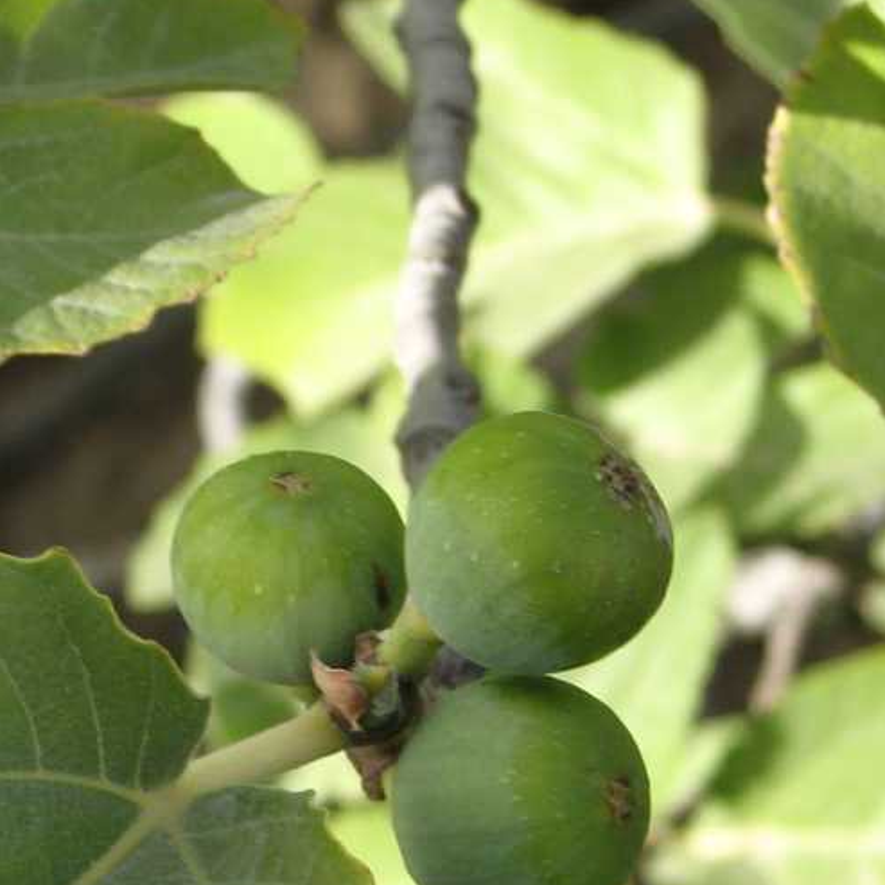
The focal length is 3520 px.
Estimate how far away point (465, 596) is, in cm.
39.5
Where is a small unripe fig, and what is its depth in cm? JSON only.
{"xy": [521, 808], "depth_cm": 39.3}
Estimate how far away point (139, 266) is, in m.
0.444
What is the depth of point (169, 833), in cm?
43.6
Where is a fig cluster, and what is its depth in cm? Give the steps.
Location: (490, 600)
Edge pixels: (320, 453), (627, 880)
Size in pixels = √((627 - 320)² + (880 - 453)²) = 526 px
True size ≈ 6.0 cm
Distance = focal length · true size / size in pixels = 3520 · 6.0 / 526 = 40.2 cm
